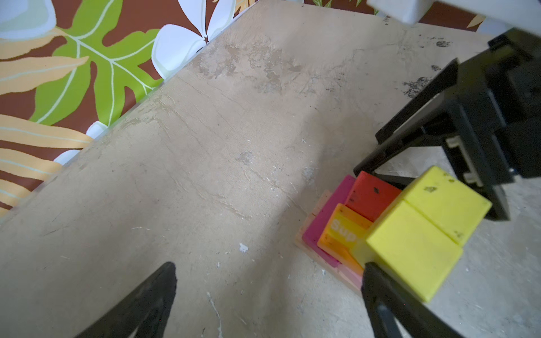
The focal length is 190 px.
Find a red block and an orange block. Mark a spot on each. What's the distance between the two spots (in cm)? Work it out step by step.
Red block: pixel (371, 196), depth ≈ 12.9 cm
Orange block: pixel (342, 231), depth ≈ 11.8 cm
Gap across the image ≈ 3.0 cm
Depth gap = 12.9 - 11.8 = 1.1 cm
Straight-line distance = √(gap across the image² + depth gap²) = √(3.0² + 1.1²) = 3.2 cm
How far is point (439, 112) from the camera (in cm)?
9.0
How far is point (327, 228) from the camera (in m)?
0.121
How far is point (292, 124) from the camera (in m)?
0.224
